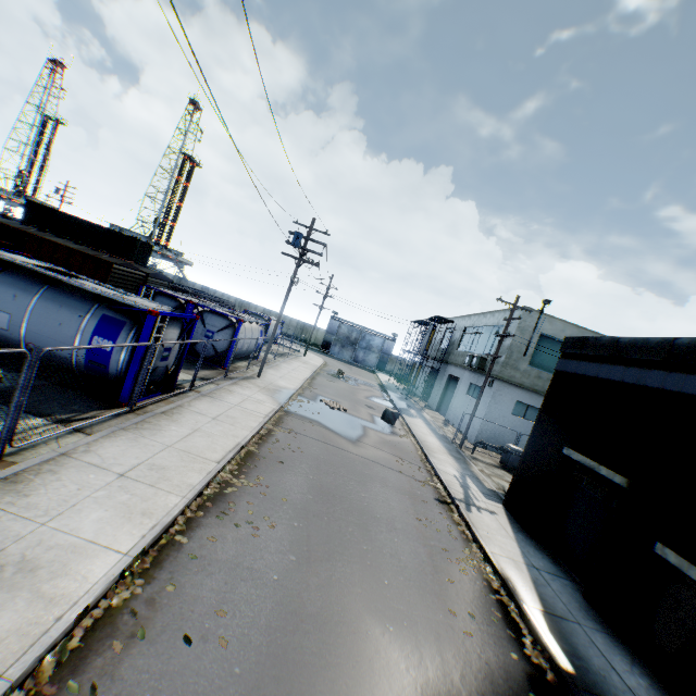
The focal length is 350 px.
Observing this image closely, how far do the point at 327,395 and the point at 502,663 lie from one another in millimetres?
18502

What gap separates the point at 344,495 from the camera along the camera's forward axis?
10.3 meters

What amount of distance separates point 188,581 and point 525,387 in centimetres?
2296

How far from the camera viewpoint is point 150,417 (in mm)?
10367

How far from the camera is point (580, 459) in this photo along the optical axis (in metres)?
10.8

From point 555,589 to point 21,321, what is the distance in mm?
16582

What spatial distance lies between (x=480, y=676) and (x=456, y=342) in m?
31.1

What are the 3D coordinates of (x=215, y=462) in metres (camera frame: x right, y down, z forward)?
(-3.46, 3.00, 9.10)

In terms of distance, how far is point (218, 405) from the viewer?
1351 centimetres

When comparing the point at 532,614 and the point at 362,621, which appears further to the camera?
the point at 532,614

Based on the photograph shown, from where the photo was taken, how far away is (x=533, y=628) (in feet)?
23.5

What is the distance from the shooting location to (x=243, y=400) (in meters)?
15.2

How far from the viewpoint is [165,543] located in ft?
20.1

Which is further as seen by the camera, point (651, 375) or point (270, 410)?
point (270, 410)

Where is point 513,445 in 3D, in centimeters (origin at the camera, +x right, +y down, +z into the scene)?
(1041, 611, 2184)

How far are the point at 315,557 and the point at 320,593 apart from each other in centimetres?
93

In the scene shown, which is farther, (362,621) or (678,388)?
(678,388)

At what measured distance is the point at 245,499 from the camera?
27.2 ft

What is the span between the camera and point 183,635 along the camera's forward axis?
4664 millimetres

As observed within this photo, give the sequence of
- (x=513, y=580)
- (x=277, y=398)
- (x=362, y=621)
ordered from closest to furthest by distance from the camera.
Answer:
(x=362, y=621) → (x=513, y=580) → (x=277, y=398)

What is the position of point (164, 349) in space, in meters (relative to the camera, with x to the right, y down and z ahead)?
(-6.06, 0.05, 11.51)

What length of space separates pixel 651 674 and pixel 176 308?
72.1 ft

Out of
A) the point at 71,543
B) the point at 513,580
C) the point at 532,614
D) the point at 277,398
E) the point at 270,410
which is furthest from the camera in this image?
the point at 277,398
